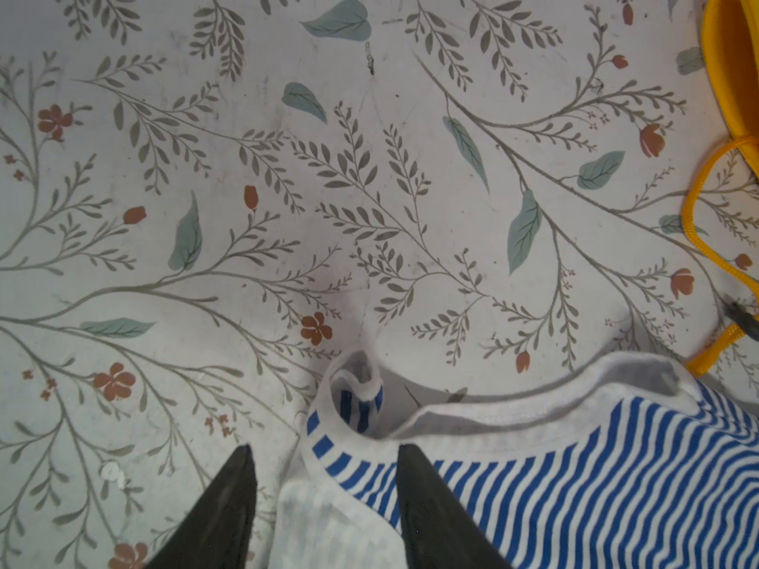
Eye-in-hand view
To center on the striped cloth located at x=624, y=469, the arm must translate right.
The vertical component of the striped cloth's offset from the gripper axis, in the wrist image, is 0.070m down.
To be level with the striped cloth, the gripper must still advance 0.045m.
